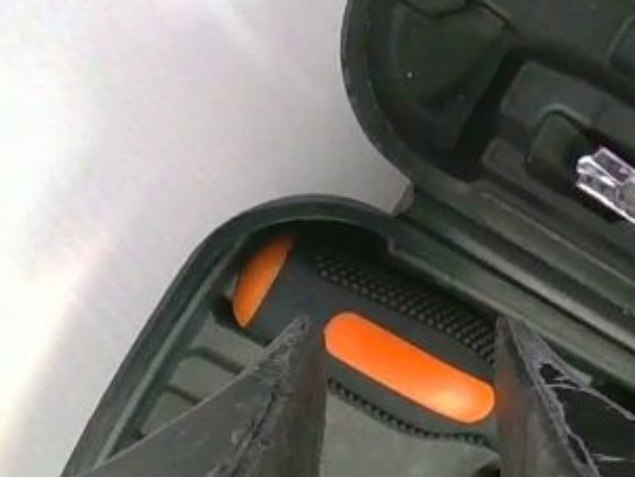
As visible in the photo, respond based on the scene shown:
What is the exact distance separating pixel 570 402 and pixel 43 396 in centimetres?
14.4

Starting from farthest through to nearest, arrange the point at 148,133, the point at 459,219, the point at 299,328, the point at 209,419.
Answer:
1. the point at 148,133
2. the point at 459,219
3. the point at 299,328
4. the point at 209,419

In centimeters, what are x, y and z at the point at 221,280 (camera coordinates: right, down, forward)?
(-2.0, 0.9, 17.7)

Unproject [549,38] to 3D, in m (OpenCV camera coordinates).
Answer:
(0.052, -0.044, 0.177)

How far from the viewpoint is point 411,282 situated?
0.173m

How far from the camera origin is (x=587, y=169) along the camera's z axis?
168mm

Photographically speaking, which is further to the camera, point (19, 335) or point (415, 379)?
point (19, 335)

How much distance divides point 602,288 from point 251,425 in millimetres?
103

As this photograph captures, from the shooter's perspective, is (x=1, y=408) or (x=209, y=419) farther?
(x=1, y=408)

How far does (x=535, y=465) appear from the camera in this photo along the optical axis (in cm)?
9.2

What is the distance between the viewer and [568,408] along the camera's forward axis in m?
0.096

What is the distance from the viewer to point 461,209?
0.163 m

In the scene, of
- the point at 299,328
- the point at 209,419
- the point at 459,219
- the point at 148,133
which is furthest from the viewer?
the point at 148,133

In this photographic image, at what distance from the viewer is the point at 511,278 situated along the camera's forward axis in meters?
0.168

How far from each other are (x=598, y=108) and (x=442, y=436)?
0.080 m

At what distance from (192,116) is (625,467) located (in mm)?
135

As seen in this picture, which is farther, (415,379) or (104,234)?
(104,234)

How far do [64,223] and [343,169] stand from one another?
0.065 m

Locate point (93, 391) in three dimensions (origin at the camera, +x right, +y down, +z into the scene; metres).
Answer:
(-0.053, 0.037, 0.204)

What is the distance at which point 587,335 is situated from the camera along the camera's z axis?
17.4 centimetres

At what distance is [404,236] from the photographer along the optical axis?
16.6 centimetres

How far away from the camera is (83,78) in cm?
18.6

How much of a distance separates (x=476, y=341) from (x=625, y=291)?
1.36 inches
